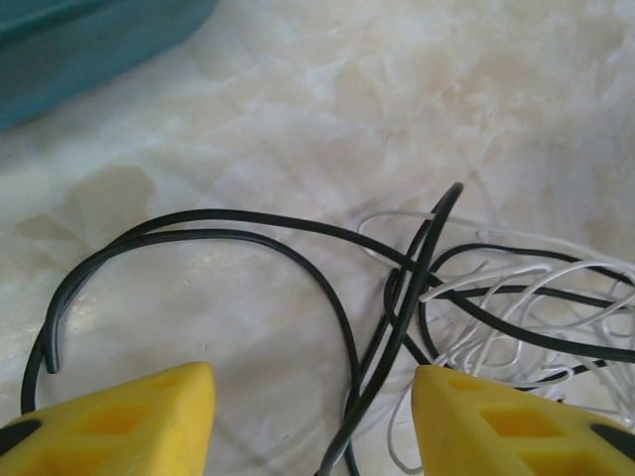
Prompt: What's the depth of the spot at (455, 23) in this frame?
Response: About 18.3cm.

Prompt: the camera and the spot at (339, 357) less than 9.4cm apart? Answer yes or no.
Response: No.

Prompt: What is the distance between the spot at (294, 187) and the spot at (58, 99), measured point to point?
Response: About 7.7cm.

